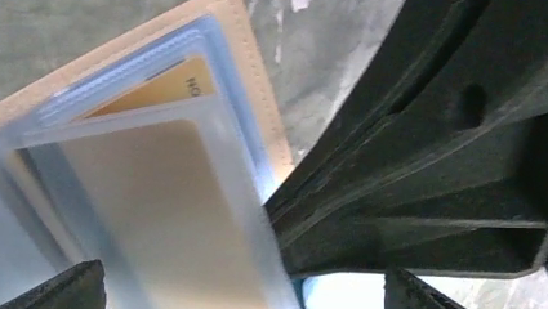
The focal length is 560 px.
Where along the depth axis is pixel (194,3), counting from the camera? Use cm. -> 17.1
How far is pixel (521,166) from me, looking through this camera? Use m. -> 0.133
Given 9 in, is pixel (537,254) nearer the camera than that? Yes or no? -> Yes.
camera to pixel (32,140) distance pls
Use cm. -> 14.4
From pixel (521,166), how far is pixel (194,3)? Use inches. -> 4.0
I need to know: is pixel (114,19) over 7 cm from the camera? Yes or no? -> Yes.
